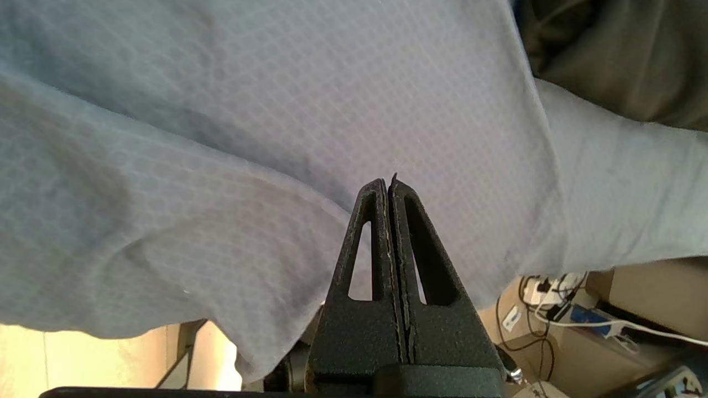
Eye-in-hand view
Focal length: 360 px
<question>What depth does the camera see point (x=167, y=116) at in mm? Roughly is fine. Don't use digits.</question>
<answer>one hundred fifty-five millimetres</answer>
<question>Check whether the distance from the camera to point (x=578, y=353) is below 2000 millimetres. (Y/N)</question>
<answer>Y</answer>
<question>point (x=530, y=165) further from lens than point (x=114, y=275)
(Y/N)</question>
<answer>Y</answer>
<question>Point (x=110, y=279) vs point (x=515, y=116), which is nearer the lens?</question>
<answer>point (x=110, y=279)</answer>
